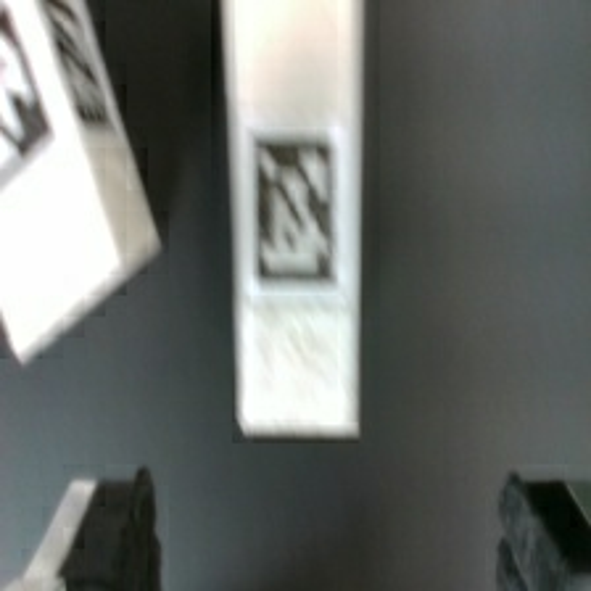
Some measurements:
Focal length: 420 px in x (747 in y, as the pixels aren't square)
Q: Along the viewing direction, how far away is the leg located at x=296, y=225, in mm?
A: 102
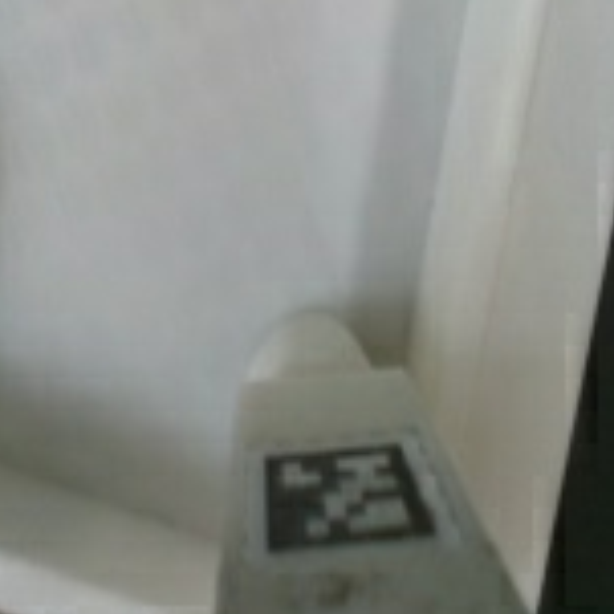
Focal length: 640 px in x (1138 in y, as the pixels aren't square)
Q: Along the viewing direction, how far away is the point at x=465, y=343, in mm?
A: 125
